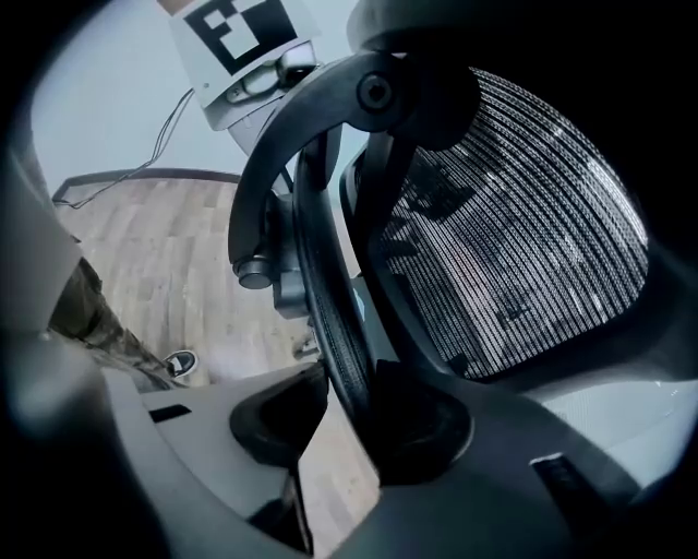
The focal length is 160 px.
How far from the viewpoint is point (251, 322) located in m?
0.791

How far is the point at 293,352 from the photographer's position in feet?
2.760

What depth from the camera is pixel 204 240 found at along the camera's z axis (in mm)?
829

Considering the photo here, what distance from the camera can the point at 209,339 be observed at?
2.090ft

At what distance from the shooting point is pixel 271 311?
0.884 metres

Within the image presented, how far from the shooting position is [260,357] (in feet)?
2.403

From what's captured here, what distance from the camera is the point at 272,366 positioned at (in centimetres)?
74.5

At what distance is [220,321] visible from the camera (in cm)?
70.3
